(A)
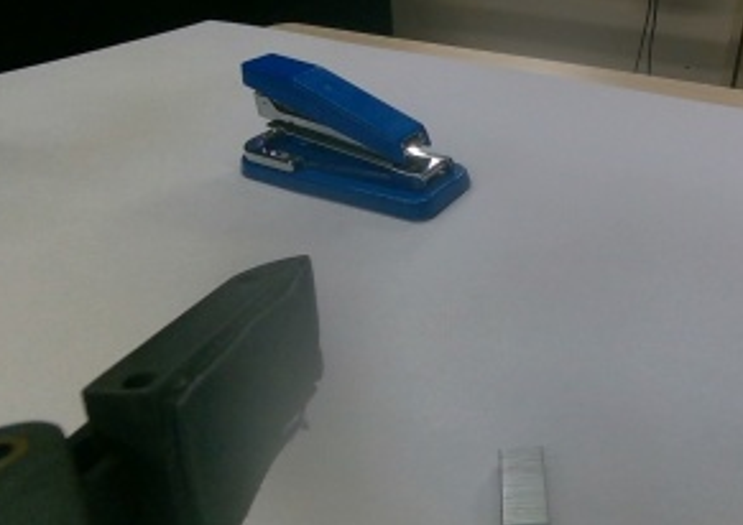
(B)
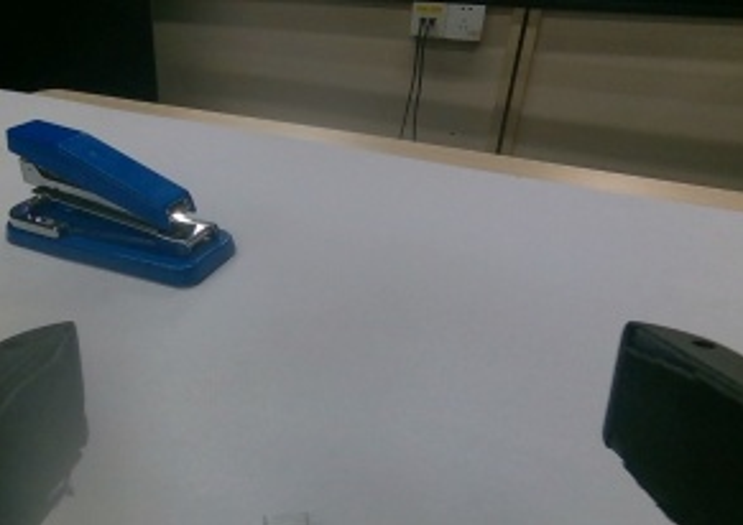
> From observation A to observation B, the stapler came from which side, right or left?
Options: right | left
right
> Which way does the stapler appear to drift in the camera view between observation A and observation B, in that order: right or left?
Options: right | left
left
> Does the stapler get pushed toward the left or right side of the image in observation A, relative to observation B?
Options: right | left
right
